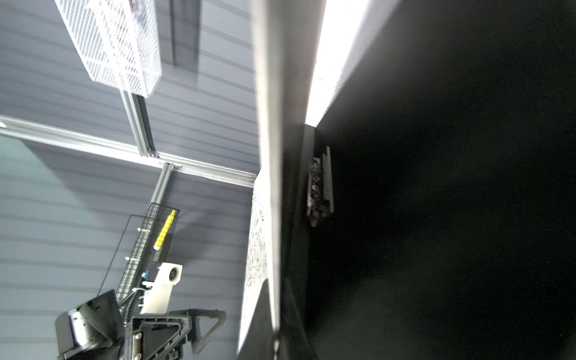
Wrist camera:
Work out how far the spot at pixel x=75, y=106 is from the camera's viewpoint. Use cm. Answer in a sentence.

The estimated depth of the spot at pixel x=75, y=106 from the camera is 64.5 cm.

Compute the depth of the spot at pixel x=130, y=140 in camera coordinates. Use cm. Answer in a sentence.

From the lens, the spot at pixel x=130, y=140 is about 77.5 cm away.

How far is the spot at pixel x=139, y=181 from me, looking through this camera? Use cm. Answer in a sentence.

The camera sees the spot at pixel x=139, y=181 at a depth of 78.5 cm.

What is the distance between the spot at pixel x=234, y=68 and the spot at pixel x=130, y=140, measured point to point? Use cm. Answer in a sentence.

The distance from the spot at pixel x=234, y=68 to the spot at pixel x=130, y=140 is 53.0 cm.

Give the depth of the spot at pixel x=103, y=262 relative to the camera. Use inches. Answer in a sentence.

The depth of the spot at pixel x=103, y=262 is 25.1 in.

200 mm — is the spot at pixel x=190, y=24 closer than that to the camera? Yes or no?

No.

